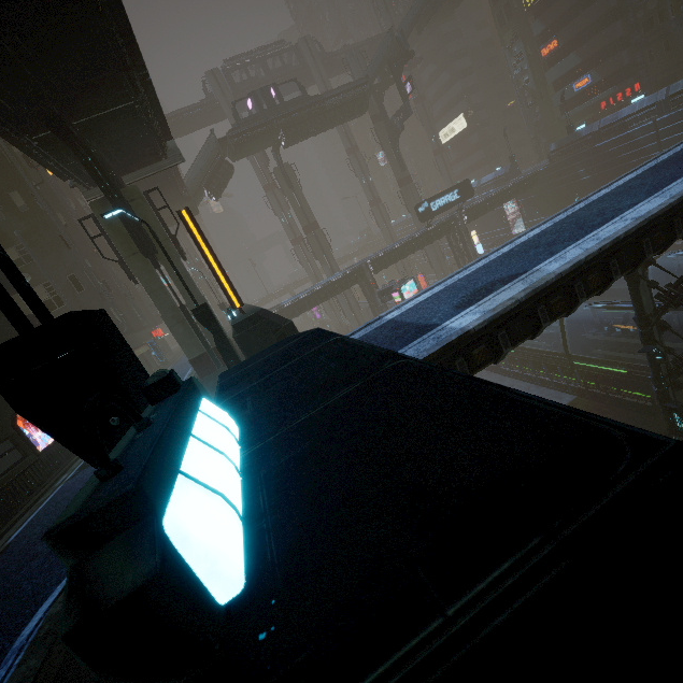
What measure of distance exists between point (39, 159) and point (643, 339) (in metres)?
27.4

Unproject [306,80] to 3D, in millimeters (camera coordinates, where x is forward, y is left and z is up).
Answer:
(57584, 5924, 43632)

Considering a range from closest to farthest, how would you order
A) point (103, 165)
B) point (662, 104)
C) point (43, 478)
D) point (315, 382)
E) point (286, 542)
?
1. point (286, 542)
2. point (315, 382)
3. point (43, 478)
4. point (103, 165)
5. point (662, 104)

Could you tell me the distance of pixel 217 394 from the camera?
3064 mm

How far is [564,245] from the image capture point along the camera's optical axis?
30.4ft

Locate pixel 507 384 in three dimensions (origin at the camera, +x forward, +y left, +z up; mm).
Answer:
(26293, -12650, -3300)

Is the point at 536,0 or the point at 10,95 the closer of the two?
the point at 10,95

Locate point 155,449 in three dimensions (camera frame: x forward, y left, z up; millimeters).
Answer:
(911, 493, -286)

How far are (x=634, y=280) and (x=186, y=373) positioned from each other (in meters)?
23.4

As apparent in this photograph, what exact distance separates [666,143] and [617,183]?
96.8 ft

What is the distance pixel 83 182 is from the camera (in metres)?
17.3

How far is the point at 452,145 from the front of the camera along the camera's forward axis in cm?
7124

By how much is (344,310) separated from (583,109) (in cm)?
4208

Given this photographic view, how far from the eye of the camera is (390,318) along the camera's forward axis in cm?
1072

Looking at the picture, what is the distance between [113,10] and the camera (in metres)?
10.4

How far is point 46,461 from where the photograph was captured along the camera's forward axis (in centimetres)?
1284

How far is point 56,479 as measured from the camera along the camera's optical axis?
1206 cm

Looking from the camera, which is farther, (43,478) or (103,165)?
(103,165)

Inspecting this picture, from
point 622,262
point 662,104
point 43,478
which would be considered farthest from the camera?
point 662,104

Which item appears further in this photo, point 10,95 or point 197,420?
point 10,95

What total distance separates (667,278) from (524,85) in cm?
4446

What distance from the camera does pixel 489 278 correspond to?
32.0 feet

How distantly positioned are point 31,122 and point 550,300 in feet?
57.9
